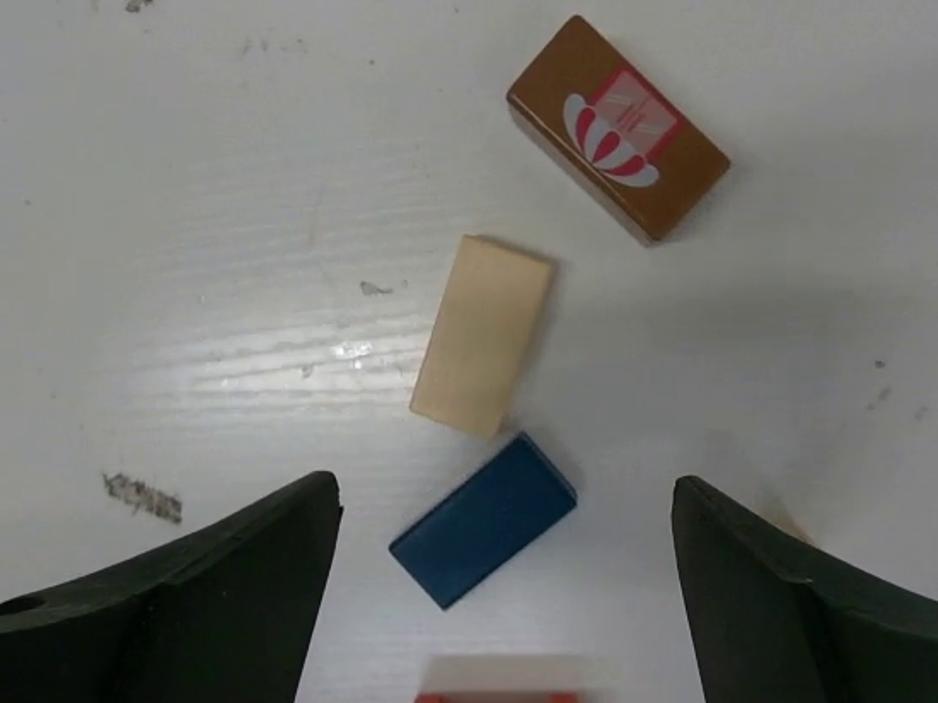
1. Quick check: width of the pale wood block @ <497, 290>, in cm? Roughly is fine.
3 cm
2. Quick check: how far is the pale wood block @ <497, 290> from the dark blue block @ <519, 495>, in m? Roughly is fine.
0.07 m
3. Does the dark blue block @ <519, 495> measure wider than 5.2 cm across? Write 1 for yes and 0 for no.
0
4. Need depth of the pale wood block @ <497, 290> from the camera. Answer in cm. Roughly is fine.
21 cm
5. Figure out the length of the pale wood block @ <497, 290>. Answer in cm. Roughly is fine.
6 cm
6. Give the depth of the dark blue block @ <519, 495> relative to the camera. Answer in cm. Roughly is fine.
22 cm
